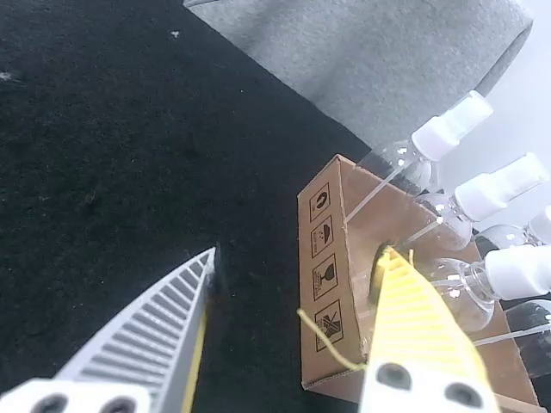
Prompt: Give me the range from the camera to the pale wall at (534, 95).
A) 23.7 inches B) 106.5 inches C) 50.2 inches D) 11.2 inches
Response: A

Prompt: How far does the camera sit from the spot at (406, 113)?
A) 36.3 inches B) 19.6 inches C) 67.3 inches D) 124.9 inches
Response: B

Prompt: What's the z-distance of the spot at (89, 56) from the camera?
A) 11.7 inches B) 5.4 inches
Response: A

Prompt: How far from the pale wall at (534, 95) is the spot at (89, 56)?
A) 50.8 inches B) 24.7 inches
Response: B

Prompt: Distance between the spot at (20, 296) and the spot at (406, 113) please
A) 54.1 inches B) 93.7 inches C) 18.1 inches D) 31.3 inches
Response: C

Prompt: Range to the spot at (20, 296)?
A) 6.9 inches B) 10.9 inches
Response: A

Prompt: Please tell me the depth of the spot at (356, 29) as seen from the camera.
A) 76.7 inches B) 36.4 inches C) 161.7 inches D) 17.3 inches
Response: D

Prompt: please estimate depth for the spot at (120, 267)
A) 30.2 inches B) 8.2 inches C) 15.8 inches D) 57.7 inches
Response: B

